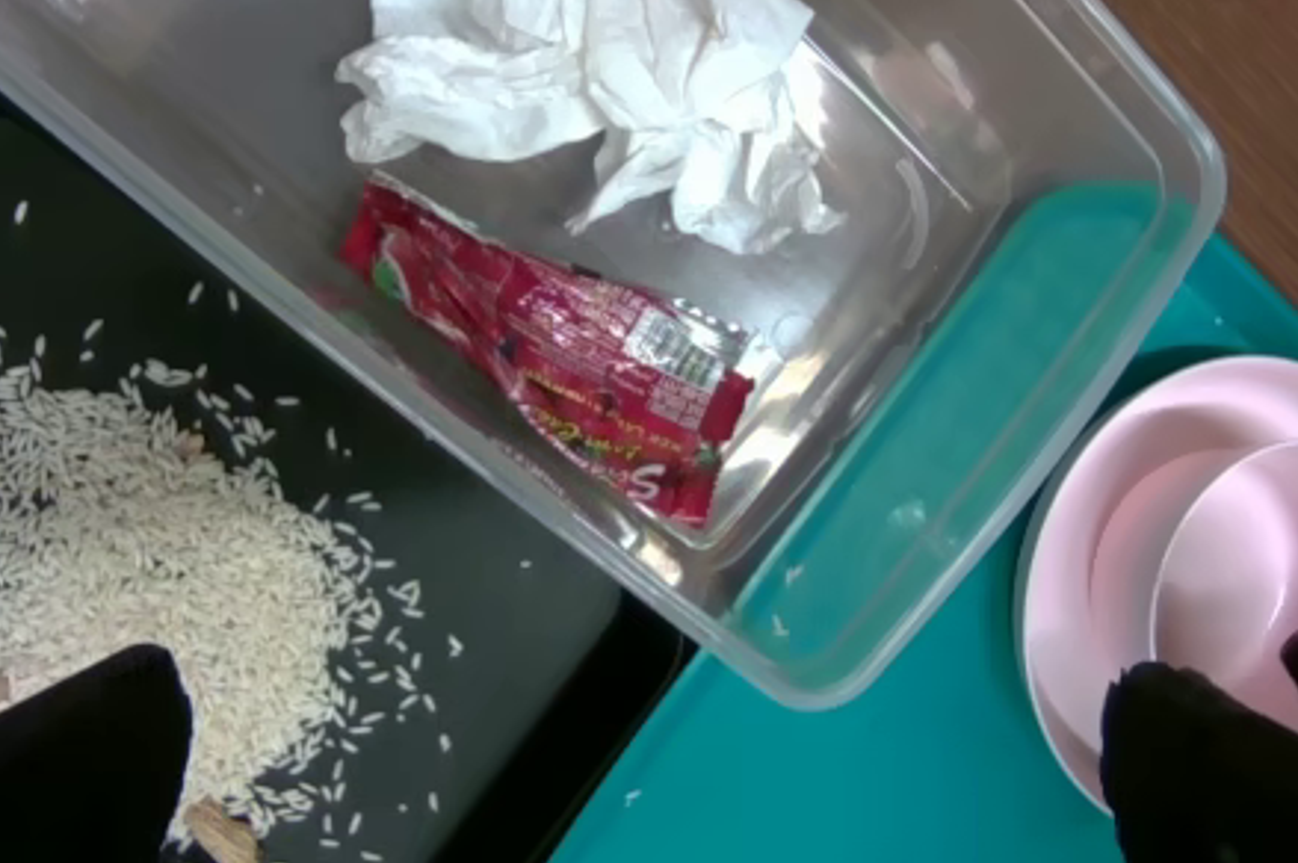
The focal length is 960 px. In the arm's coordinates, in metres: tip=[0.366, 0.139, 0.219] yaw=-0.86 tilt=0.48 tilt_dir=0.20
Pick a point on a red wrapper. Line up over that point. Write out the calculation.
Red wrapper: pixel (604, 359)
Spot straight below the gripper: (509, 482)
Gap right in the picture ~ 0.037 m
Gap up in the picture ~ 0.025 m
Picture right, in the arm's axes = (cos(yaw), sin(yaw)) = (cos(-0.86), sin(-0.86)) = (0.652, -0.758)
Picture up, in the arm's axes = (-sin(yaw), cos(yaw)) = (0.758, 0.652)
Move = gap right * picture right + gap up * picture up = 0.037 * (0.652, -0.758) + 0.025 * (0.758, 0.652) = (0.043, -0.012) m
Target = tip + move = (0.366, 0.139) + (0.043, -0.012) = (0.409, 0.127) m
Distance to move = sqrt(0.043**2 + (-0.012)**2) = 0.045 m
Already lined up (within 0.02 m)? 0.045 >= 0.02, so no
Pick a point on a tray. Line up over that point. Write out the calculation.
Tray: pixel (906, 787)
Spot straight below the gripper: (509, 482)
Gap right in the picture ~ 0.156 m
Gap up in the picture ~ -0.136 m
Picture right, in the arm's axes = (cos(yaw), sin(yaw)) = (cos(-0.86), sin(-0.86)) = (0.652, -0.758)
Picture up, in the arm's axes = (-sin(yaw), cos(yaw)) = (0.758, 0.652)
Move = gap right * picture right + gap up * picture up = 0.156 * (0.652, -0.758) + (-0.136) * (0.758, 0.652) = (-0.001, -0.207) m
Target = tip + move = (0.366, 0.139) + (-0.001, -0.207) = (0.365, -0.068) m
Distance to move = sqrt((-0.001)**2 + (-0.207)**2) = 0.207 m
Already lined up (within 0.02 m)? 0.207 >= 0.02, so no
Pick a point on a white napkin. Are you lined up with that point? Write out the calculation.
White napkin: pixel (572, 31)
Spot straight below the gripper: (509, 482)
Gap right in the picture ~ 0.020 m
Gap up in the picture ~ 0.116 m
Picture right, in the arm's axes = (cos(yaw), sin(yaw)) = (cos(-0.86), sin(-0.86)) = (0.652, -0.758)
Picture up, in the arm's axes = (-sin(yaw), cos(yaw)) = (0.758, 0.652)
Move = gap right * picture right + gap up * picture up = 0.020 * (0.652, -0.758) + 0.116 * (0.758, 0.652) = (0.101, 0.060) m
Target = tip + move = (0.366, 0.139) + (0.101, 0.060) = (0.467, 0.199) m
Distance to move = sqrt(0.101**2 + 0.060**2) = 0.117 m
Lined up (within 0.02 m)? 0.117 >= 0.02, so no
